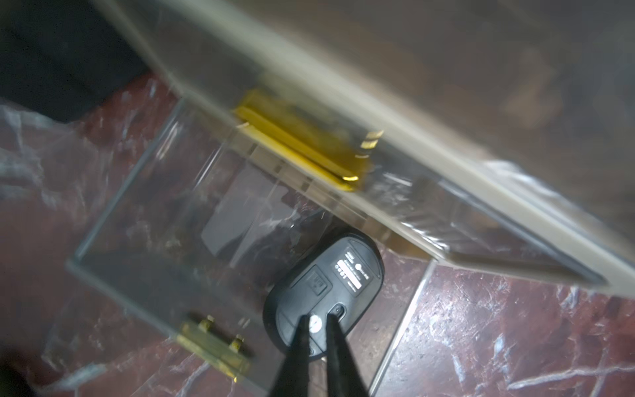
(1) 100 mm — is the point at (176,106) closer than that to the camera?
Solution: No.
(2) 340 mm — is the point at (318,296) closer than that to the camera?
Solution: Yes.
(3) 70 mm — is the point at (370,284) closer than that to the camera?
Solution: No.
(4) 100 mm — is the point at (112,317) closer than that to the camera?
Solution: No.
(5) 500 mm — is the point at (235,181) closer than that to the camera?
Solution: Yes.
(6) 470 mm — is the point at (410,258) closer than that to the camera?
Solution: Yes.
